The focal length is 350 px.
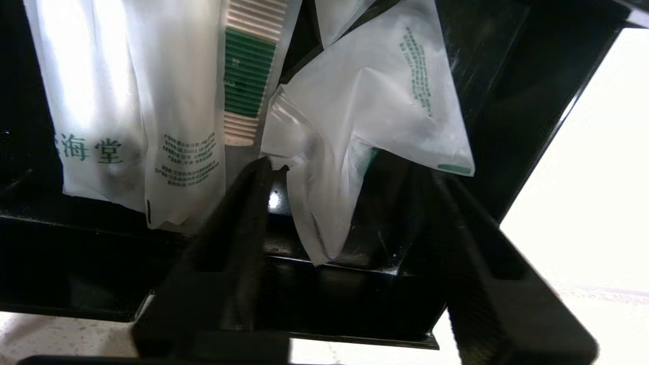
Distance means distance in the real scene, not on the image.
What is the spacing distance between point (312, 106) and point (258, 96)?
20 millimetres

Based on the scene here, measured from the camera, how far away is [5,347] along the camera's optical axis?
0.18 m

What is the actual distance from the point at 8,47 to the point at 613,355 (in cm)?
40.6

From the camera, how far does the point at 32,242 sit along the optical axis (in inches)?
5.40

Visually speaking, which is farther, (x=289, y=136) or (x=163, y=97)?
(x=289, y=136)

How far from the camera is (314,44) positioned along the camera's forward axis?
130 millimetres

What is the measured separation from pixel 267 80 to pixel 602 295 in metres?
0.27

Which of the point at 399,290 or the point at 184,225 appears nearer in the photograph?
the point at 184,225

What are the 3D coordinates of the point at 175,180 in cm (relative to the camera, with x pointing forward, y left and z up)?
(12.3, 5.3, 0.1)

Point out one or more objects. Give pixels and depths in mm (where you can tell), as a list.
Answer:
- green label (244, 76): 123 mm
- long slim packet (111, 98): 112 mm
- short pouch (372, 109)

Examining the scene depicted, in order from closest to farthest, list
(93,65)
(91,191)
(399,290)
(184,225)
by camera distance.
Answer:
(93,65) < (91,191) < (184,225) < (399,290)

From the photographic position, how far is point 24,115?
129mm

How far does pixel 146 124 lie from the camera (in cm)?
11.7

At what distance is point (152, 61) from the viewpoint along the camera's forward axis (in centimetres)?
10.5

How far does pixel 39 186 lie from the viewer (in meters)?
0.14

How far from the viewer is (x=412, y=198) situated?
0.17m

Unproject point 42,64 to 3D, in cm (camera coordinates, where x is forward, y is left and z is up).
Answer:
(10.6, 8.7, 3.7)

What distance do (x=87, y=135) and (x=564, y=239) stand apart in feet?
0.87
